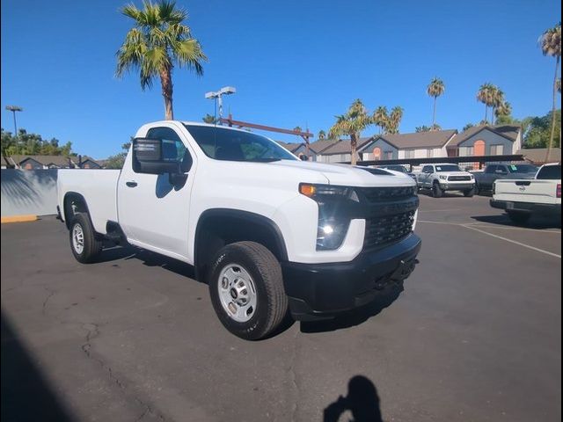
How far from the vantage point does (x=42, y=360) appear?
2895mm

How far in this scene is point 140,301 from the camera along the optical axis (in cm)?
440

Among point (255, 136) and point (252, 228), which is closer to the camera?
point (252, 228)

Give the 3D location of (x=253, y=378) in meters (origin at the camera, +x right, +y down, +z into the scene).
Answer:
(-0.21, 1.26, 2.86)

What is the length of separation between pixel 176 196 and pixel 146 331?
136 cm

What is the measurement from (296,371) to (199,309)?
1623mm

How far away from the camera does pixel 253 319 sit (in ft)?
10.7

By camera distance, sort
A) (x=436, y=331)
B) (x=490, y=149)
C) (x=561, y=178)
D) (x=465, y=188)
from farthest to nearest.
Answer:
(x=490, y=149), (x=465, y=188), (x=436, y=331), (x=561, y=178)

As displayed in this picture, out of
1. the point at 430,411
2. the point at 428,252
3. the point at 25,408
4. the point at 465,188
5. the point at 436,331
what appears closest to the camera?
the point at 25,408

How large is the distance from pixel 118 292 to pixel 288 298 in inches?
102

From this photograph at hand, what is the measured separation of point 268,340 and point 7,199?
2.57 metres

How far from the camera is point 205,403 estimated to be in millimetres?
2566

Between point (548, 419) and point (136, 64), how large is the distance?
12.1 m

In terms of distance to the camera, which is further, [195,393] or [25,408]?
[195,393]

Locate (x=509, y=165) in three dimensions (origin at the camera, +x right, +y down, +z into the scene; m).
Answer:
(11.74, -2.33, 19.58)

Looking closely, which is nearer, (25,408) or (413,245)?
(25,408)

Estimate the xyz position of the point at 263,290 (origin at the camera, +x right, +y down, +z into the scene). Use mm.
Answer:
(-147, 650, 3107)

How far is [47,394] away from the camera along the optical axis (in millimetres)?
2463

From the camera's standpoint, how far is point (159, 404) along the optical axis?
8.32 ft

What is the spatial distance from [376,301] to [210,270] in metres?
1.95

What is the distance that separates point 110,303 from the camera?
14.1 ft

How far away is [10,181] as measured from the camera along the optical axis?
141cm

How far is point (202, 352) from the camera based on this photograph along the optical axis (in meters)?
3.24
